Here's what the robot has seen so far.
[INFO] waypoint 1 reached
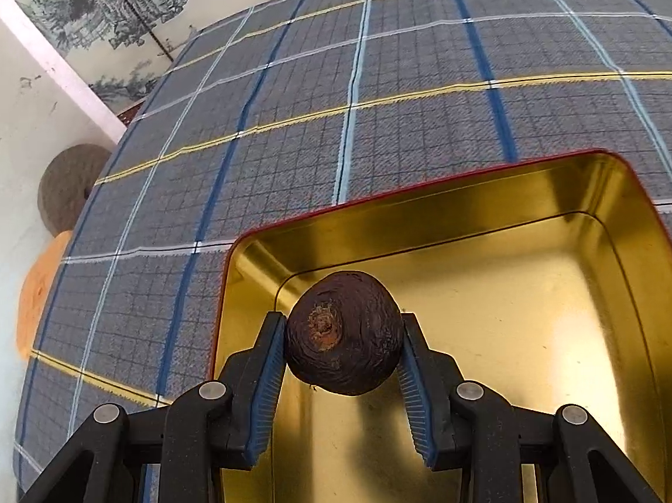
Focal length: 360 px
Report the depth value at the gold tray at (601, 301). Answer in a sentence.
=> The distance from the camera to the gold tray at (601, 301) is 12.5 centimetres.
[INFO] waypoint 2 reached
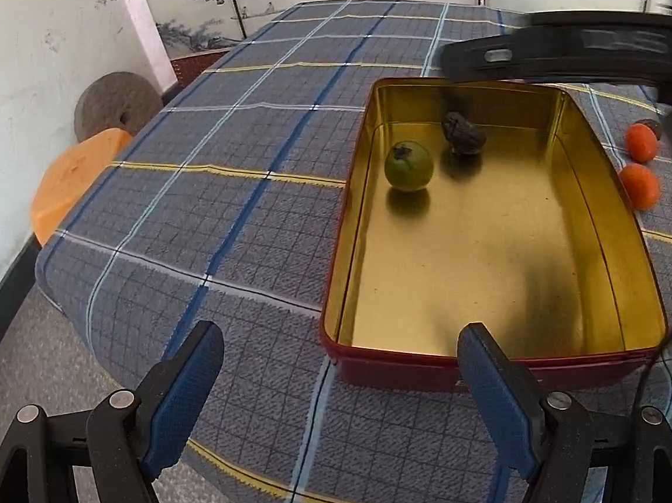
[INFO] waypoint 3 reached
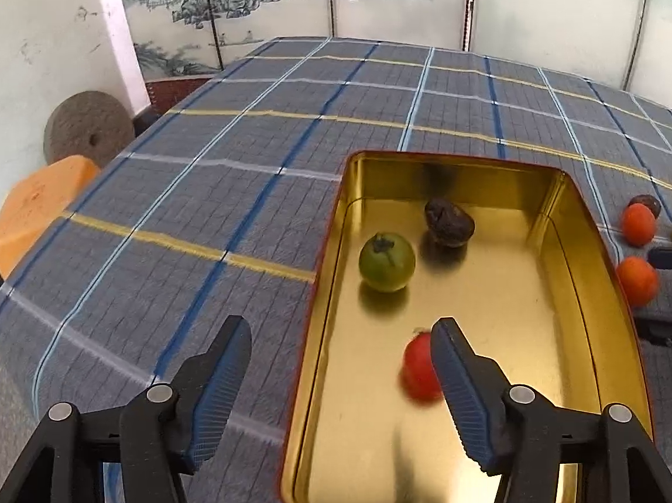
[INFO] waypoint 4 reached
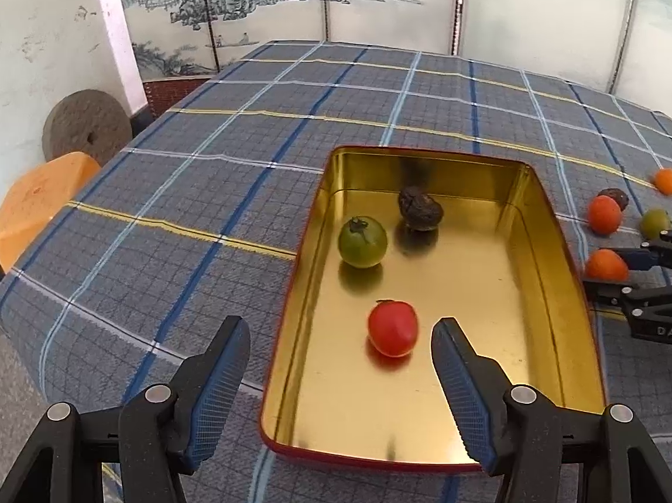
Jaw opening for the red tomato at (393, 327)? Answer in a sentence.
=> A gripper closing on the red tomato at (393, 327) needs an opening of about 2.9 centimetres.
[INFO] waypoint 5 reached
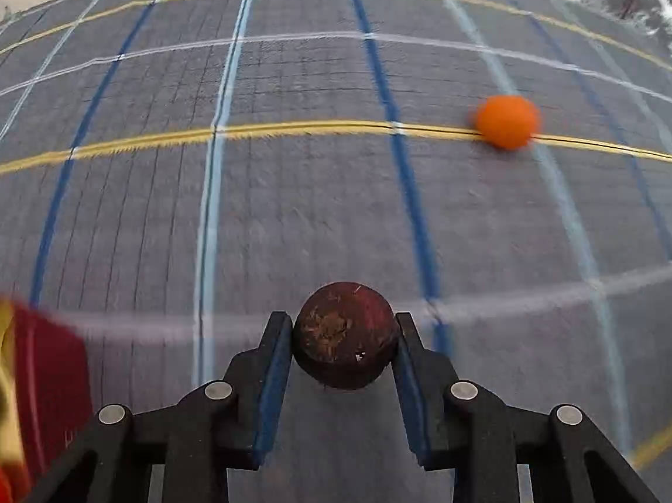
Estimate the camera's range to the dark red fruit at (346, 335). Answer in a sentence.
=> The dark red fruit at (346, 335) appears at a camera distance of 10.5 centimetres.
